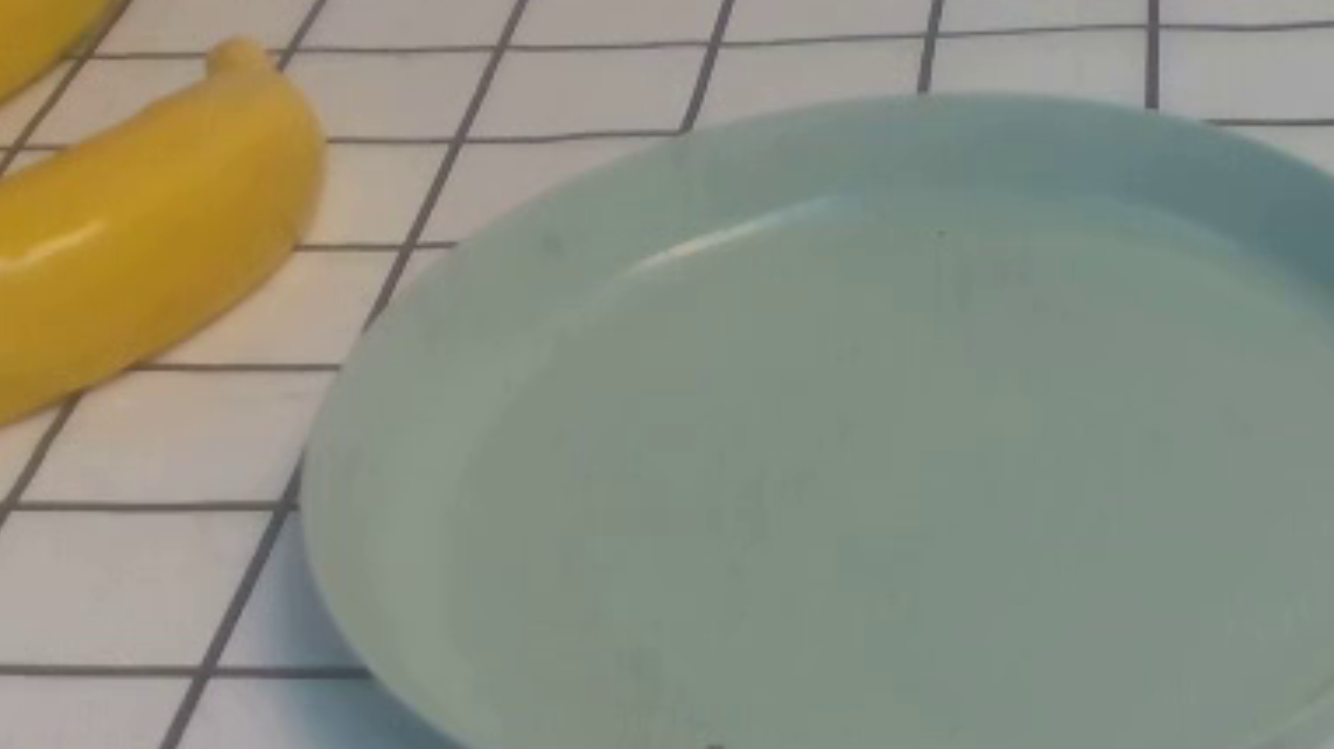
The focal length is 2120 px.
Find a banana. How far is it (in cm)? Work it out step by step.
Pixel: (22, 292)
Endpoints: (25, 174), (124, 367)
Size in the image = sqrt((124 - 25)^2 + (367 - 174)^2) = 217 px
Actual size ≈ 3.9 cm
Depth = focal length * actual size / size in the image = 2120 * 3.9 / 217 = 38.1 cm
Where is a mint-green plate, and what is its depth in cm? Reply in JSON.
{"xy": [873, 488], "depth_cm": 36.8}
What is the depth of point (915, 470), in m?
0.371
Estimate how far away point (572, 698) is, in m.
0.335
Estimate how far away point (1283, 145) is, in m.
0.454
